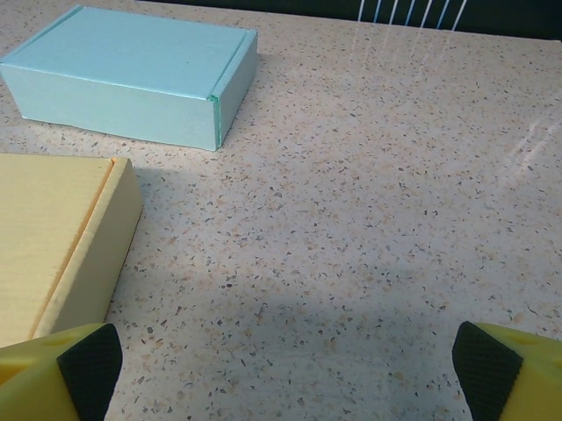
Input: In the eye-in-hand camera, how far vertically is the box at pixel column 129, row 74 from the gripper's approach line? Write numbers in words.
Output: up six centimetres
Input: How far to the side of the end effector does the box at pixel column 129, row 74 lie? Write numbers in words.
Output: left ten centimetres
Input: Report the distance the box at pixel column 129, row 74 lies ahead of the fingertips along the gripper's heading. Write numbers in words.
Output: seventeen centimetres
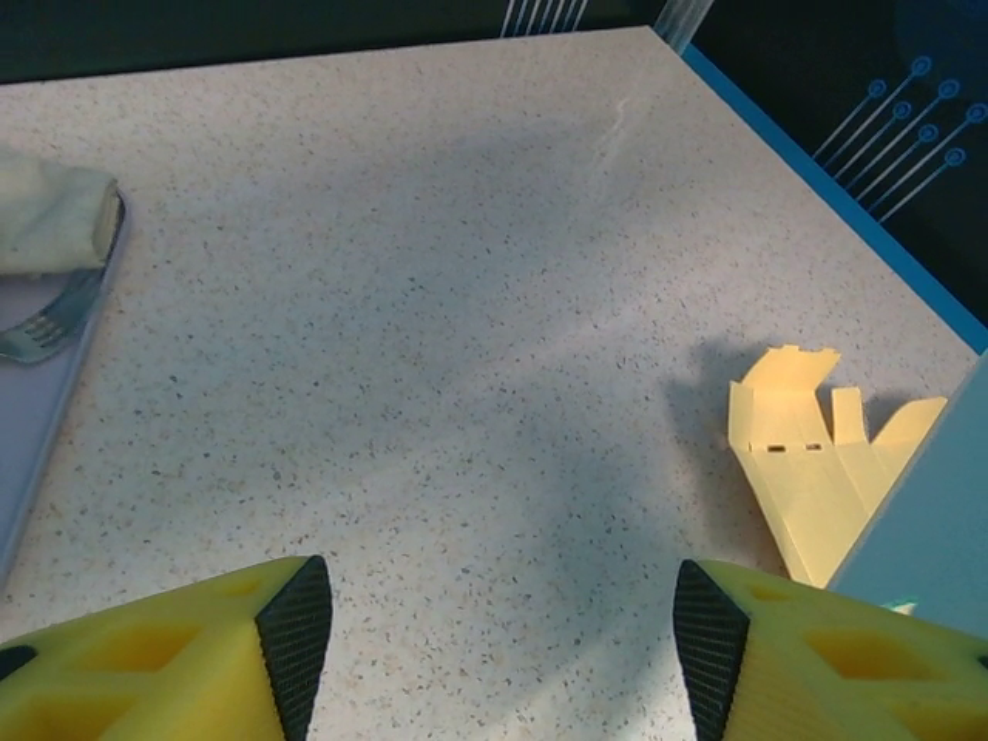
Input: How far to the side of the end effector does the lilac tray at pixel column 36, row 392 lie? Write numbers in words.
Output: left twenty-five centimetres
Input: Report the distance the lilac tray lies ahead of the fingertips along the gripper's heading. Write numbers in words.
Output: twenty centimetres
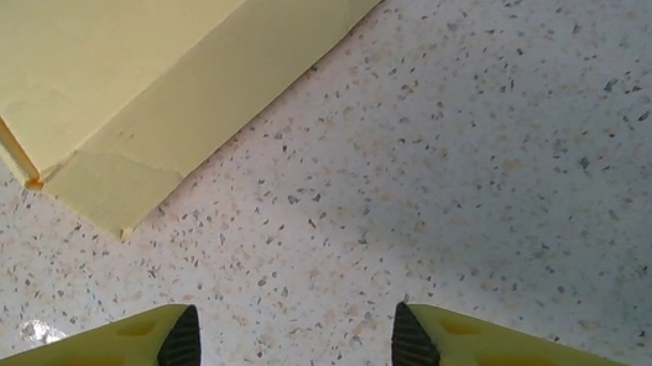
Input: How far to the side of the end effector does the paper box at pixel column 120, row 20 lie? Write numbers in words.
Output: left six centimetres
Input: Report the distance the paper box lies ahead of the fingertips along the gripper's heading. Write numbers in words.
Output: eleven centimetres
